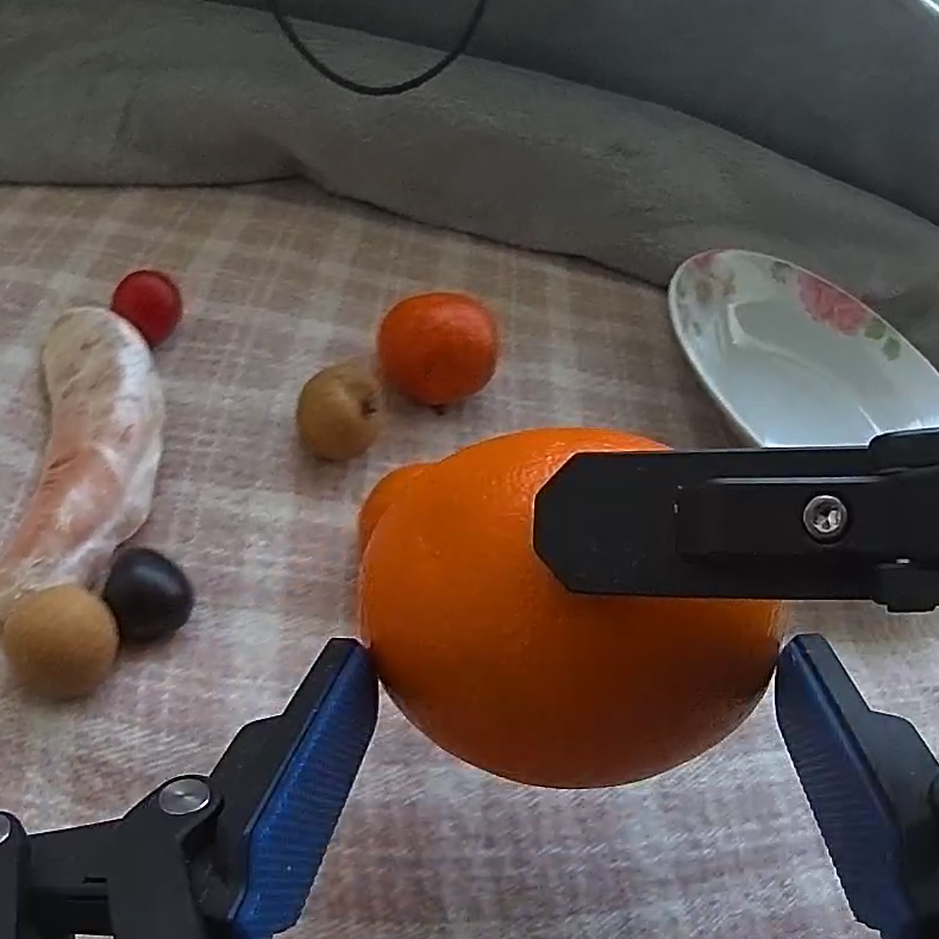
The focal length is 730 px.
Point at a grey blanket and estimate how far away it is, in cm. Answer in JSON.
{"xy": [42, 113], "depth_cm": 22.2}
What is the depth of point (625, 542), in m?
0.091
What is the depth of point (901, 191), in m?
0.397
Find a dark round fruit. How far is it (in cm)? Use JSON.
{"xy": [148, 592], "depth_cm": 15.0}
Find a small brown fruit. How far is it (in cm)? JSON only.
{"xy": [339, 404], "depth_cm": 19.9}
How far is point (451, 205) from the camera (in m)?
0.312
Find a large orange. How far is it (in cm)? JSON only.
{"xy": [557, 688], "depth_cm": 10.0}
